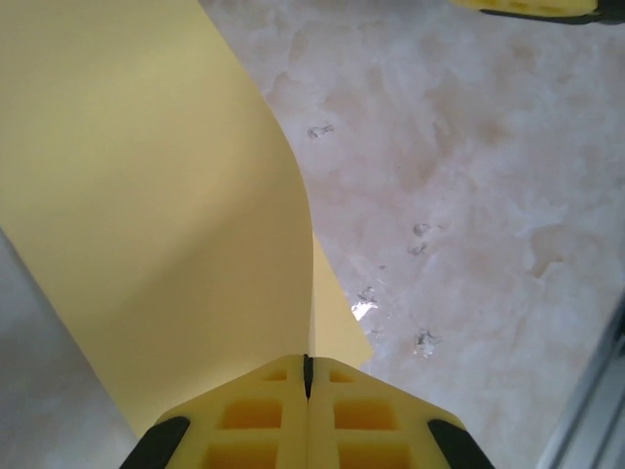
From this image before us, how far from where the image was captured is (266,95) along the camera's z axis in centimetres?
17.0

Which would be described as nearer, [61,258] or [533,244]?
[61,258]

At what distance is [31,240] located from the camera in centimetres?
12.7

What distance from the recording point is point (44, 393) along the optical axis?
0.406 feet

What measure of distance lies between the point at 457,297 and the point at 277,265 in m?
0.102

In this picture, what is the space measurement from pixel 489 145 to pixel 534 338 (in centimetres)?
11.6

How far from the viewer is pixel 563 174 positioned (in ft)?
0.828

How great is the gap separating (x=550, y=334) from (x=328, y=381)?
20.8cm

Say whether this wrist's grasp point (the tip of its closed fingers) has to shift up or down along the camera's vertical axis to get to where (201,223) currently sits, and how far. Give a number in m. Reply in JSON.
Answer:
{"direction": "up", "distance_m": 0.040}

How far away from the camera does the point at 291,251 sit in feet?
0.539

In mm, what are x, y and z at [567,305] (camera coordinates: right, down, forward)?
(164, 42, 238)

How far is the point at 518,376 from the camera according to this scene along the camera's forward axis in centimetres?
21.2

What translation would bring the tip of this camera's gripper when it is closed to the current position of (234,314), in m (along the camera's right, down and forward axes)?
(-0.029, -0.004, 0.057)

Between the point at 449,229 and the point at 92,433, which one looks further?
the point at 449,229

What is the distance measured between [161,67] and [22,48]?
0.046 metres

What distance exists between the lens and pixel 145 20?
0.152 metres

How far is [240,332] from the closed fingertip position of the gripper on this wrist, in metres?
0.062

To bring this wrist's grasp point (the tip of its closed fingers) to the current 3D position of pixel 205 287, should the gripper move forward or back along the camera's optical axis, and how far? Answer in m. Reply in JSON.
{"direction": "forward", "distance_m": 0.053}

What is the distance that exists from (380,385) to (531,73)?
0.855 feet

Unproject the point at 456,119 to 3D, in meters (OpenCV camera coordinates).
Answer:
(0.085, -0.067, 0.217)

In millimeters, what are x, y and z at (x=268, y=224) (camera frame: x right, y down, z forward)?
(-16, -6, 161)

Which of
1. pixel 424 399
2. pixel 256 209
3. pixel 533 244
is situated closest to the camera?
pixel 256 209

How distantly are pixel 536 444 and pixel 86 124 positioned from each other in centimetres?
27.0

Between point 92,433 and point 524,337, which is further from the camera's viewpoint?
point 524,337

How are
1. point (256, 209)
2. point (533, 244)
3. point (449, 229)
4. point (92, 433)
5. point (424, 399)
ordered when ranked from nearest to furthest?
point (92, 433) → point (256, 209) → point (424, 399) → point (449, 229) → point (533, 244)

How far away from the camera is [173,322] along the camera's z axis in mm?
141

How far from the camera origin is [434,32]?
21.8 centimetres
